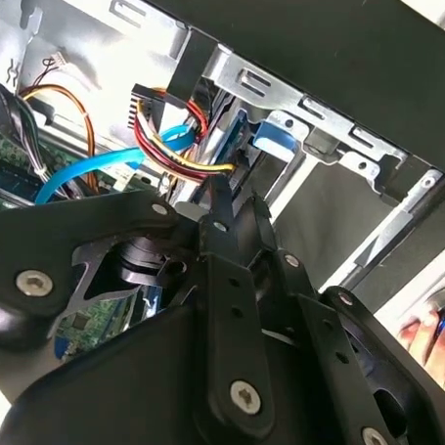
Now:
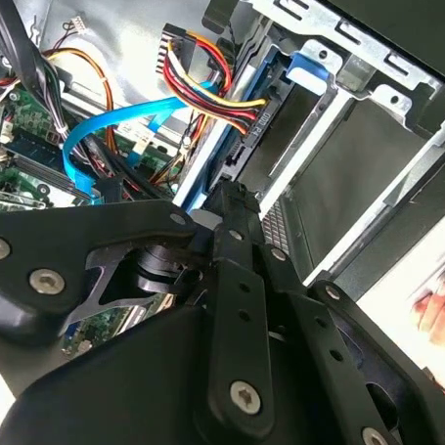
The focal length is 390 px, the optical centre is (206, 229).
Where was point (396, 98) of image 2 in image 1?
[364, 164]
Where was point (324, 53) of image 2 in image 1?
[290, 122]
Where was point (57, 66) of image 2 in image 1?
[38, 100]
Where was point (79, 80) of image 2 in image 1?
[61, 112]
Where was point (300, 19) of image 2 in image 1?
[263, 95]
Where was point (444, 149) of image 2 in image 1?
[412, 215]
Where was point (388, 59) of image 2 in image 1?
[353, 132]
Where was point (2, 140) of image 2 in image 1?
out of view
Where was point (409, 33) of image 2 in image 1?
[371, 112]
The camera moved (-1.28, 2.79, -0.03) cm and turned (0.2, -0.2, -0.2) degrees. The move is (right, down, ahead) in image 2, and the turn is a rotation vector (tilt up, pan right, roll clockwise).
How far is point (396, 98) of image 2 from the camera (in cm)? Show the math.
Match in image 1: (364, 164)
Lens distortion: small
Corrected for the turn = (364, 164) rotated by (-0.2, 0.2, 0.2) degrees = (366, 166)
Disparity in y = 166 - 98 = 68 px
Pixels from centre = 166 - 229 = -63 px
Depth = (focal length * move down - pixels from centre * move ahead) / disparity = (390 * 2.79 - (-63) * (-0.03)) / 68 = (1088.1 - 1.89) / 68 = 1086.21 / 68 = 16.0 cm
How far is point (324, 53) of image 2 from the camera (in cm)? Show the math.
Match in image 1: (290, 122)
Lens distortion: small
Corrected for the turn = (290, 122) rotated by (-0.2, 0.2, 0.2) degrees = (292, 124)
Disparity in y = 124 - 53 = 71 px
Pixels from centre = 124 - 229 = -105 px
Depth = (focal length * move down - pixels from centre * move ahead) / disparity = (390 * 2.79 - (-105) * (-0.03)) / 71 = (1088.1 - 3.15) / 71 = 1084.95 / 71 = 15.3 cm
